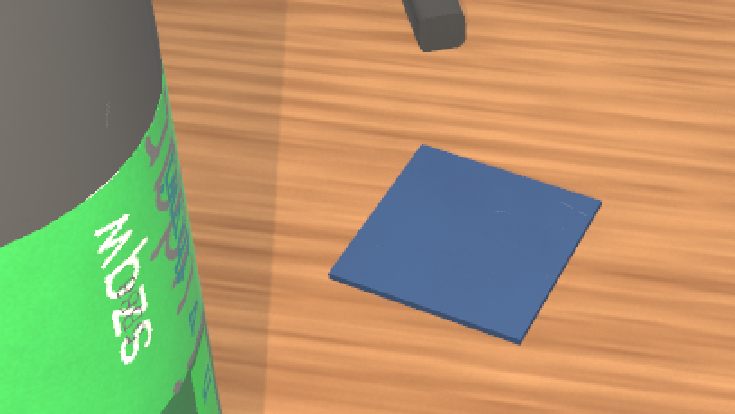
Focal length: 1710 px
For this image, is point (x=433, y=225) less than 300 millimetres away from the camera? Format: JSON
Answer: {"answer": false}
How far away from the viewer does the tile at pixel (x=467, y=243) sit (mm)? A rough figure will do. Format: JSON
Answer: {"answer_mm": 447}
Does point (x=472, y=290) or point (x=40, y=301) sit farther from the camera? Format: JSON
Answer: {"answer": "point (x=472, y=290)"}
